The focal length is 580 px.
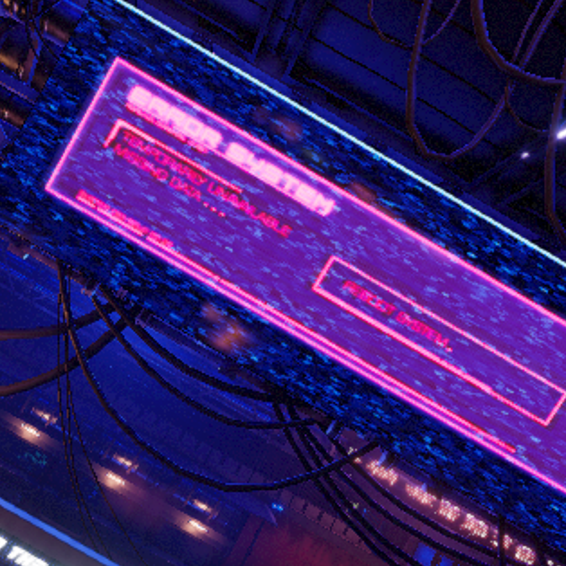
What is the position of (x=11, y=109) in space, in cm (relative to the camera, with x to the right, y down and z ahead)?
(-510, -329, 1026)

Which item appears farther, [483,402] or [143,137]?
[483,402]

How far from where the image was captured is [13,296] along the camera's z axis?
3055cm

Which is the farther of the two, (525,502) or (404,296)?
(525,502)

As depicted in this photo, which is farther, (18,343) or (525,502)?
(18,343)

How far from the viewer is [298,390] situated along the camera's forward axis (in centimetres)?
1032

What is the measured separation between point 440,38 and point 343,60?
1.81 meters

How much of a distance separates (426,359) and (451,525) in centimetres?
2819

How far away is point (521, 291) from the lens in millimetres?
10157

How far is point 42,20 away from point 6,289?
22338mm

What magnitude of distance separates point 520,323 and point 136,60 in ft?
25.9

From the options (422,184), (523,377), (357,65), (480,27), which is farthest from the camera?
(523,377)

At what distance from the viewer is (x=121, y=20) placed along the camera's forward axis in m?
9.07

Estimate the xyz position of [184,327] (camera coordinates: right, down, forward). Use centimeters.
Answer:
(-173, 72, 1004)

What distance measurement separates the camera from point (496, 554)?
1234 centimetres

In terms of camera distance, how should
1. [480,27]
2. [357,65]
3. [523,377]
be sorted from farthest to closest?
[523,377] → [357,65] → [480,27]

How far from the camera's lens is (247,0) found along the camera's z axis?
8773 mm

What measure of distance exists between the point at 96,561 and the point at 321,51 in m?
8.45

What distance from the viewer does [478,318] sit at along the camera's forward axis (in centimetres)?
1021

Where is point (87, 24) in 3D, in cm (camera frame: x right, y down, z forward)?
(-326, -433, 906)

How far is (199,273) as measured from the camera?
9.88 meters

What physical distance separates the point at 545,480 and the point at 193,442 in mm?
23723

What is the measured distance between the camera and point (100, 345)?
35.1 feet
